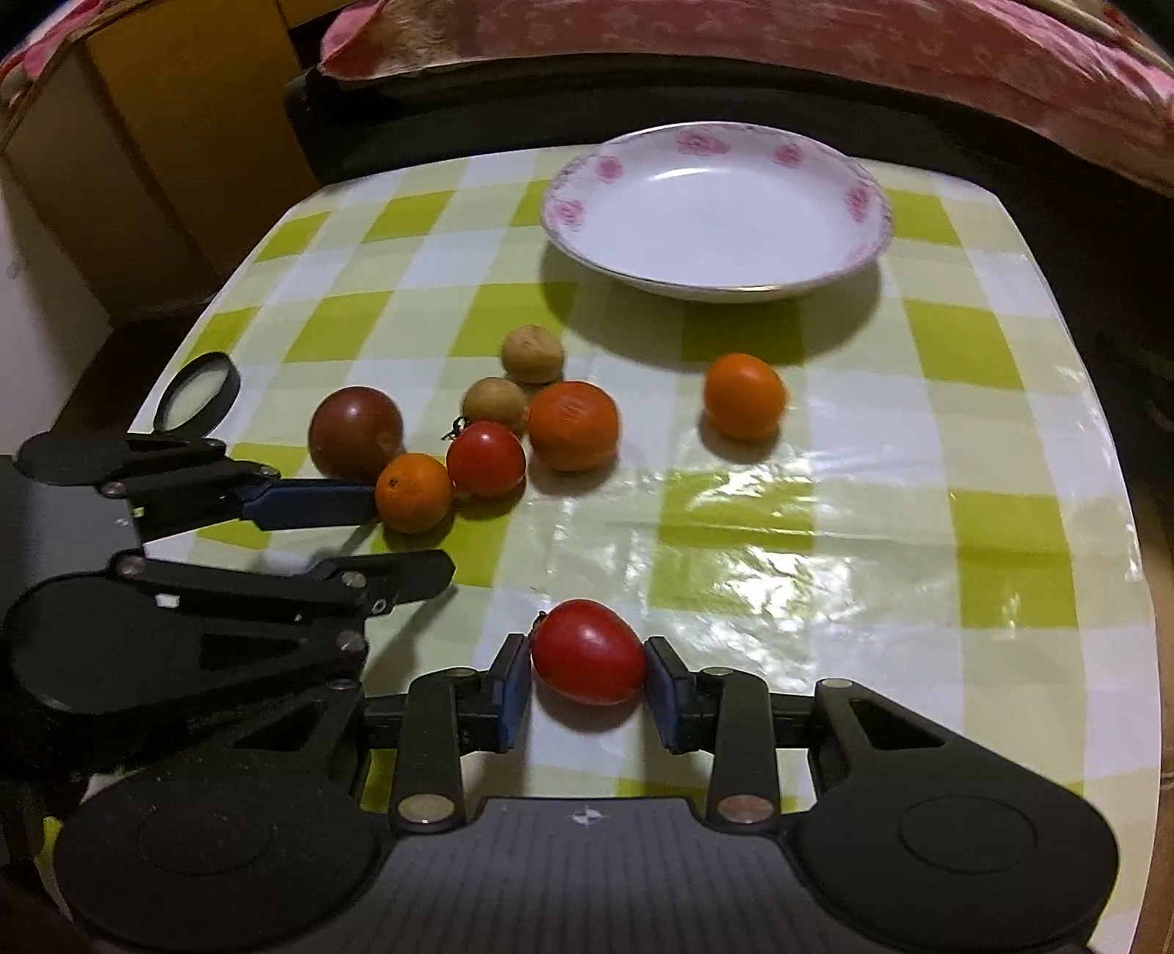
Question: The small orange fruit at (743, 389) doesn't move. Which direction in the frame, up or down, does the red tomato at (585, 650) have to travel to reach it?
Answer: up

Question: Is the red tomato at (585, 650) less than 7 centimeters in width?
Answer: yes

